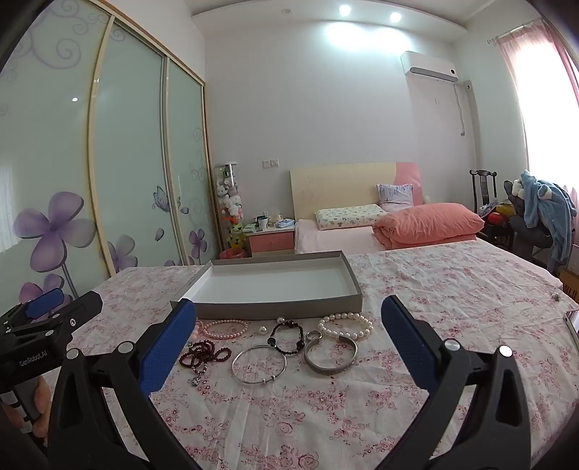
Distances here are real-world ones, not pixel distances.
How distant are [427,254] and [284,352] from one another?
1.463ft

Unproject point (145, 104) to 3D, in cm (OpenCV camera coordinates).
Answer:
(-104.3, -94.5, 116.0)

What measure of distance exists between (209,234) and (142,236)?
1039 millimetres

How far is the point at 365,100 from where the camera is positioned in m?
2.111

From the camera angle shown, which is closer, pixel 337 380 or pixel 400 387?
pixel 400 387

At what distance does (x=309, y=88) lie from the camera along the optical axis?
2.113 m

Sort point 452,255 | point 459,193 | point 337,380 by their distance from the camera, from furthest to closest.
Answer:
point 459,193 → point 452,255 → point 337,380

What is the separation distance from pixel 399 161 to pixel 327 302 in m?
2.477

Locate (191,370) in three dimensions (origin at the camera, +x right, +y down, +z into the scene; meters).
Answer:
(-0.126, 0.176, 0.230)

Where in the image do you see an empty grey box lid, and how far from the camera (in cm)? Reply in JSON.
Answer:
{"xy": [275, 307], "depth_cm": 32.7}

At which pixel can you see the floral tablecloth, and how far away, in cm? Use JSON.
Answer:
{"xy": [452, 289], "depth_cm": 32.3}

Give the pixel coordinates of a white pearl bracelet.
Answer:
(346, 324)

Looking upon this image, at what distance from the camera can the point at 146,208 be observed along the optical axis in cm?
127.7

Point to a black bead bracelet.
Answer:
[287,337]

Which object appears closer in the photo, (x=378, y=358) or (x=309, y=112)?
(x=378, y=358)

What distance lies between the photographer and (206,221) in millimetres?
2200

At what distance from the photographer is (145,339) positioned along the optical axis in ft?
0.216

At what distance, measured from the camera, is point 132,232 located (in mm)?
1118

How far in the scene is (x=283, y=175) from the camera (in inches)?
93.21

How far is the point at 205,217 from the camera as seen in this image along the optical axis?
2191mm

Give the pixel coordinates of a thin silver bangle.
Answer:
(259, 363)

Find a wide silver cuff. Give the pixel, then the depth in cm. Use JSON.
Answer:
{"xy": [330, 356], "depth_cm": 24.4}

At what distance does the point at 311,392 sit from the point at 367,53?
3109mm
